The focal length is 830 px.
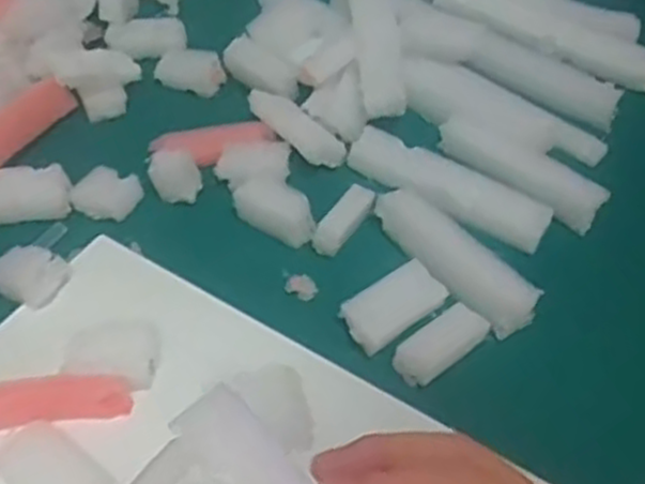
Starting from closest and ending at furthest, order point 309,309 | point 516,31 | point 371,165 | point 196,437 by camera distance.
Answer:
point 196,437 → point 309,309 → point 371,165 → point 516,31

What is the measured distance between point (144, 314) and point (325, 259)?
10.7cm

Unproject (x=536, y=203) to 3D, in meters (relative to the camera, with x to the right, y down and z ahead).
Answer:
(0.128, -0.023, 0.488)

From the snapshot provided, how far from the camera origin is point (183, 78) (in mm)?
575

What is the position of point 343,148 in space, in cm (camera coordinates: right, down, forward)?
(1.4, -6.0, 52.7)

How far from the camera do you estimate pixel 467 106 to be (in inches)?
21.45

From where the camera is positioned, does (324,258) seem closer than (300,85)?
Yes

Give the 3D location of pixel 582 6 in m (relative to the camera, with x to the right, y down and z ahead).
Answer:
(0.198, -0.179, 0.616)

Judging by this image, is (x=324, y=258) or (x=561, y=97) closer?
(x=324, y=258)

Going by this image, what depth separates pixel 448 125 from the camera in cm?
53.3

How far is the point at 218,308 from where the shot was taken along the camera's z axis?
0.449m

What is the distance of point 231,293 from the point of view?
0.464m

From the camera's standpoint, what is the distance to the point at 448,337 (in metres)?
0.437

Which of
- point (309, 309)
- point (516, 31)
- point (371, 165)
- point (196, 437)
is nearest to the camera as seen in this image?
point (196, 437)

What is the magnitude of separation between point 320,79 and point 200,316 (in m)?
0.191

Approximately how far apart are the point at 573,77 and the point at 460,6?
0.331 ft

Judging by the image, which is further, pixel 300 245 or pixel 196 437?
pixel 300 245

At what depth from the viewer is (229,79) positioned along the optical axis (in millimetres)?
576

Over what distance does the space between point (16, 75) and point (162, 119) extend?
0.307 feet

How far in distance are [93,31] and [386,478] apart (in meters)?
0.437

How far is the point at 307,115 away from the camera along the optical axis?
54.2 cm

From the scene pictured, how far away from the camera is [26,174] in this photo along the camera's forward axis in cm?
49.9

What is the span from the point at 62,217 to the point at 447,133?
24.3 centimetres
